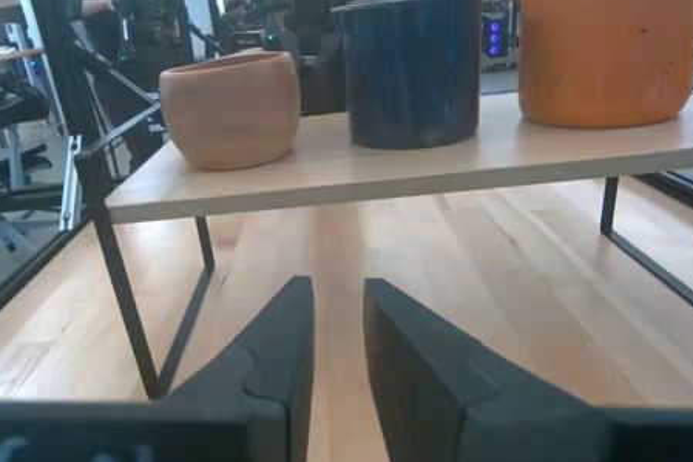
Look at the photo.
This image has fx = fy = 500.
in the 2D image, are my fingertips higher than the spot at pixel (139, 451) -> Yes.
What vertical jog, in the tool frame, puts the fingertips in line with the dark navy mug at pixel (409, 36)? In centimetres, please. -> You'd move 5.8 cm up.
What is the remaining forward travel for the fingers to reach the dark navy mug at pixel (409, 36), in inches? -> Still 8.7 in.
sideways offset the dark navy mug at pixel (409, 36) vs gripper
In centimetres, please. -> It comes to 6.5 cm right.
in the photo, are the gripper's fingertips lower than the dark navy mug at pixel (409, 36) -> Yes.
